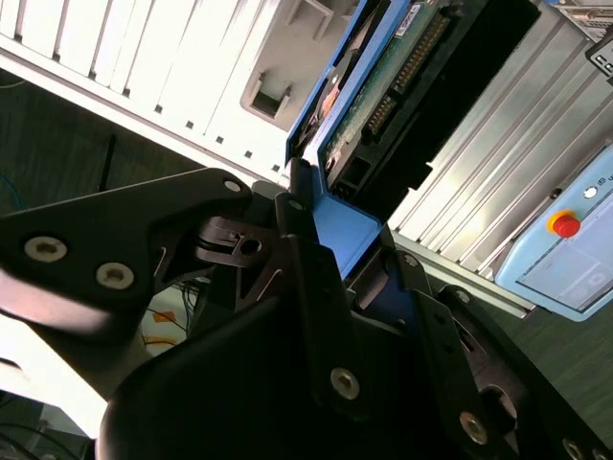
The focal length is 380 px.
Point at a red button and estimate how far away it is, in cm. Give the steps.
Location: (565, 225)
Edge pixels: (556, 219), (575, 233)
Apparent size = √((575 - 556)² + (233 - 219)²) = 24 px
Physical size ≈ 2.9 cm
Distance from the camera = focal length × physical size / apparent size = 380 × 2.9 / 24 = 45.9 cm
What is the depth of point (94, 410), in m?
0.064
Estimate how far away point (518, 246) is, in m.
0.524
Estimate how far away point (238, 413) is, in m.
0.060
